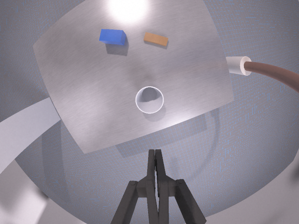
measured depth of the spot at pixel (x=185, y=72):
1.4 ft
measured depth of the cup at (x=149, y=100):
1.6 ft
measured depth of the block at (x=155, y=38):
1.2 ft
measured depth of the spot at pixel (x=218, y=183):
6.0 ft
measured depth of the spot at pixel (x=52, y=145):
4.9 ft
measured depth of the spot at pixel (x=90, y=161):
5.2 ft
the spot at pixel (x=179, y=52) z distance from camera:
1.4 ft
the spot at pixel (x=205, y=180) range from camera:
5.8 ft
